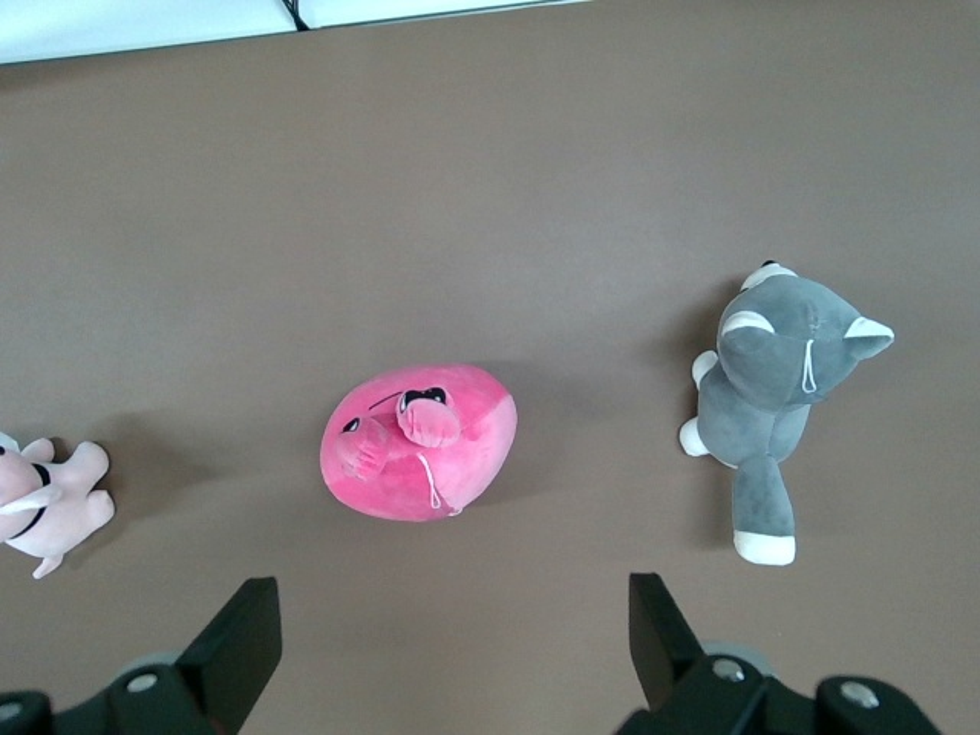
Laterally, the pink toy @ (420,437) lies away from the gripper tips by 4.3 cm to the left.
Along the tool axis, the pink toy @ (420,437) sits beyond the tool tip by 29.6 cm.
